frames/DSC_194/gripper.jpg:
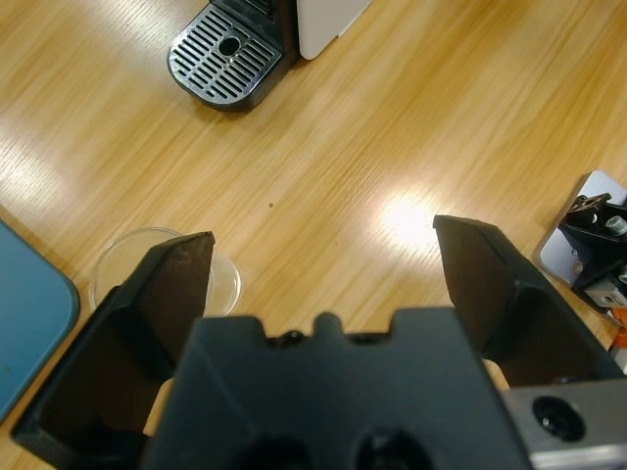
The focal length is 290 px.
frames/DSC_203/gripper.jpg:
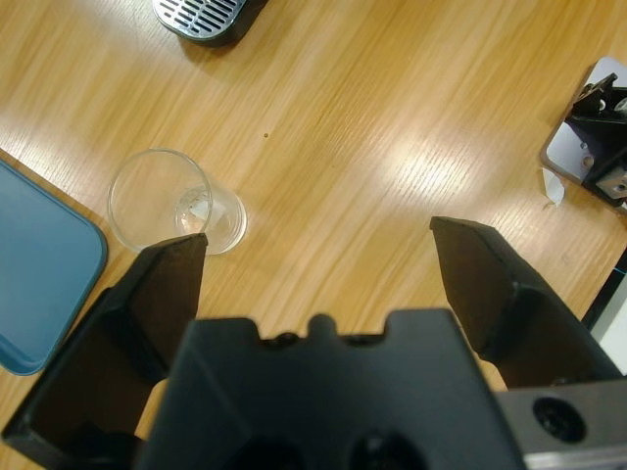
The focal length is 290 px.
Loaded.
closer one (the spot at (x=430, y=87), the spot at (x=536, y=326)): The spot at (x=536, y=326)
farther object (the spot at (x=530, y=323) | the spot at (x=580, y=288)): The spot at (x=580, y=288)
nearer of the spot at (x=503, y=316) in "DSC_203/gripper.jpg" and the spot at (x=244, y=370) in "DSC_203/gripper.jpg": The spot at (x=244, y=370) in "DSC_203/gripper.jpg"
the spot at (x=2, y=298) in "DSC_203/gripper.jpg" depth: 28.7 cm
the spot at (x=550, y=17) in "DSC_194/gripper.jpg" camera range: 29.3 cm
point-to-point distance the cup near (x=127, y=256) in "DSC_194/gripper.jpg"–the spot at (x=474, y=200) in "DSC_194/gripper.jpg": 31.6 cm
